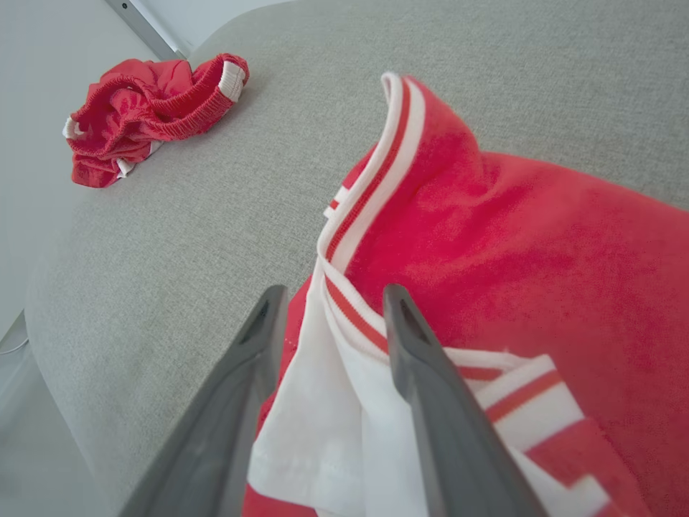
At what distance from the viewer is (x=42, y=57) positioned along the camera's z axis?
0.73m

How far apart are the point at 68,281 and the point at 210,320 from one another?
0.703ft

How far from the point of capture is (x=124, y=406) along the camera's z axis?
22.2cm

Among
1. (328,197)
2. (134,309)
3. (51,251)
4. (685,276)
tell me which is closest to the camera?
(685,276)

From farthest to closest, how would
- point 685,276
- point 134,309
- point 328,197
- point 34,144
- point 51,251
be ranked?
1. point 34,144
2. point 51,251
3. point 134,309
4. point 328,197
5. point 685,276

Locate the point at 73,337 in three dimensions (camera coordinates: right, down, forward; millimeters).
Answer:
(-222, 65, 284)

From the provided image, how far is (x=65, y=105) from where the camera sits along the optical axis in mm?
784

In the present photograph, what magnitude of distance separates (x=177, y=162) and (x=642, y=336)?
32.8cm

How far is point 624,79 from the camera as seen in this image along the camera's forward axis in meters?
0.16

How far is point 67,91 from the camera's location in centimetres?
77.8

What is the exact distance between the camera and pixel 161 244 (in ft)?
0.86

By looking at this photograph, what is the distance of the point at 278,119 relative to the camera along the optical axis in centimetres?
26.2

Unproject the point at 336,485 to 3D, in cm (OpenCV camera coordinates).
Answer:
(-0.3, 7.8, 12.1)

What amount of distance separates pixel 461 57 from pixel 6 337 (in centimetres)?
117.5

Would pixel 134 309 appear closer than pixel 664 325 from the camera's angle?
No

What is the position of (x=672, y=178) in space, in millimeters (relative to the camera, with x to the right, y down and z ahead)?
(130, -32, 134)

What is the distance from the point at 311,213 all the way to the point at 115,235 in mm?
208

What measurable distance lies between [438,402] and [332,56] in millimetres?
280

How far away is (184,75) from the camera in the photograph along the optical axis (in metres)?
0.31

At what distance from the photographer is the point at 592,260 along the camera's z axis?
11.6 cm

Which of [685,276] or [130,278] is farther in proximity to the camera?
[130,278]

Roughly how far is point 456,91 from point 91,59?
3.128ft

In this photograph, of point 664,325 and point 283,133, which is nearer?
point 664,325
